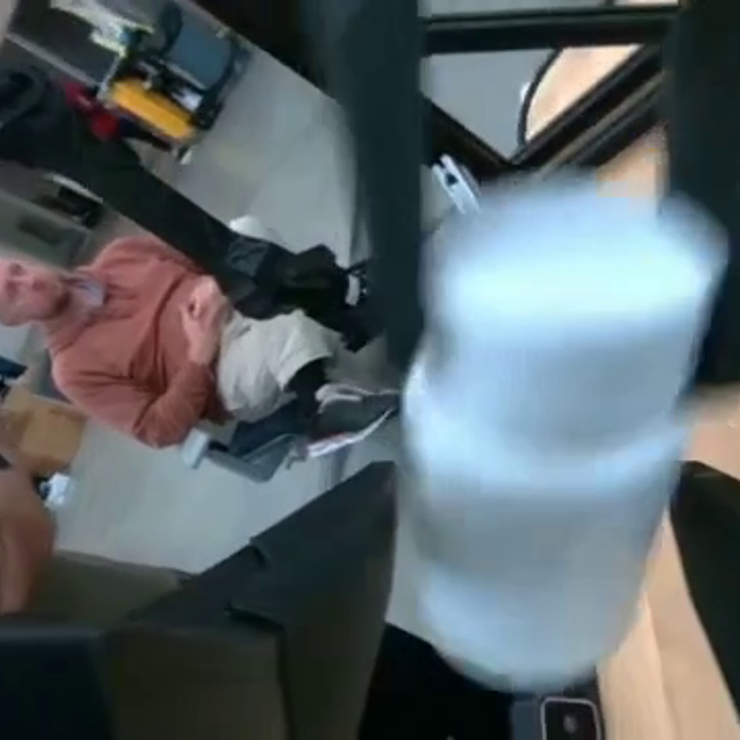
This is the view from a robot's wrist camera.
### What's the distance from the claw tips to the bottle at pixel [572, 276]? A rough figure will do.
5 centimeters.

